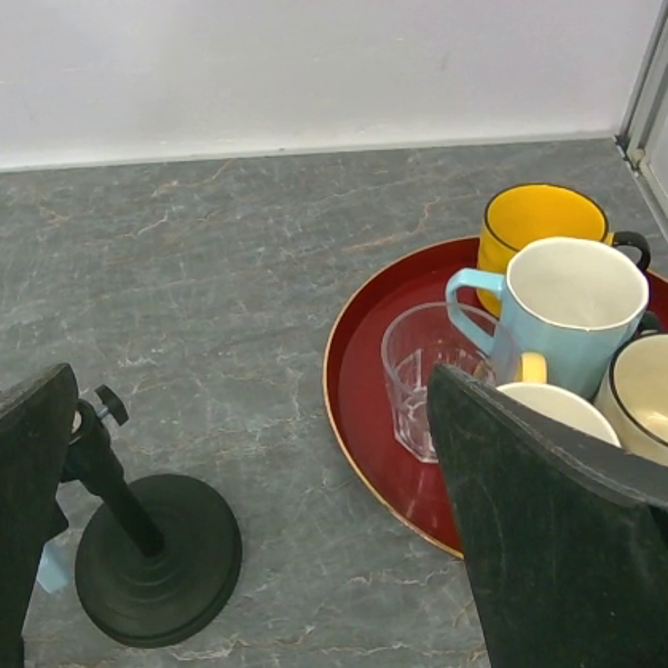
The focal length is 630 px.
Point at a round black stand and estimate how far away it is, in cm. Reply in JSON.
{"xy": [158, 600], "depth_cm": 38.8}
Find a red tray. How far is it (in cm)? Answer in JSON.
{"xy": [404, 482], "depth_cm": 43.0}
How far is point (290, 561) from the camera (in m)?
0.41
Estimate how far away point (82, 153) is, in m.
0.79
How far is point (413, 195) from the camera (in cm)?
64.8
